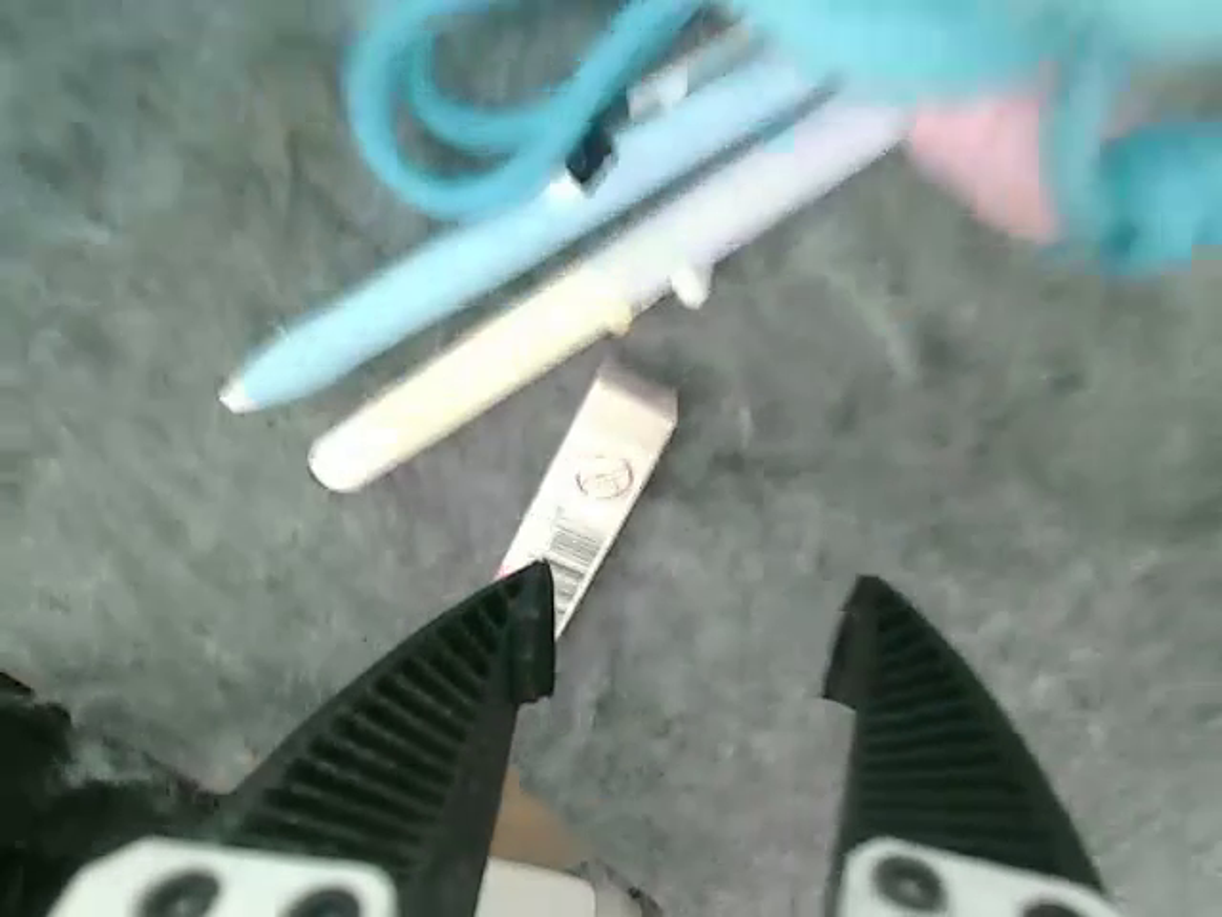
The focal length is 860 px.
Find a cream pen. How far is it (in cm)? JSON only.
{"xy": [466, 394], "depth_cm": 15.7}
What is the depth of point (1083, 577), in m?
0.180
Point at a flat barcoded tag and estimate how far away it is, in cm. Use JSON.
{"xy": [583, 495], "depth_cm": 16.5}
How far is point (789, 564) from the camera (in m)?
0.179
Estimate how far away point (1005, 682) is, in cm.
19.1
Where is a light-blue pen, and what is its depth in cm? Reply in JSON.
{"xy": [518, 249], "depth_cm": 14.9}
